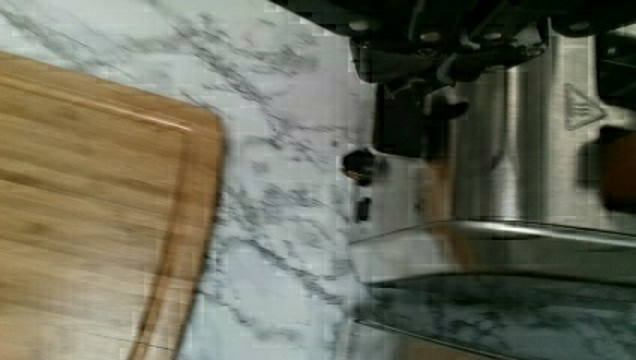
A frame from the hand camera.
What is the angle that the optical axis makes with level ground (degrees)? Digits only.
72

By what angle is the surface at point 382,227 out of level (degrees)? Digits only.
87

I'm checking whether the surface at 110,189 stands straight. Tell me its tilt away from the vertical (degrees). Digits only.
90

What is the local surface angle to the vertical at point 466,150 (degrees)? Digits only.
36

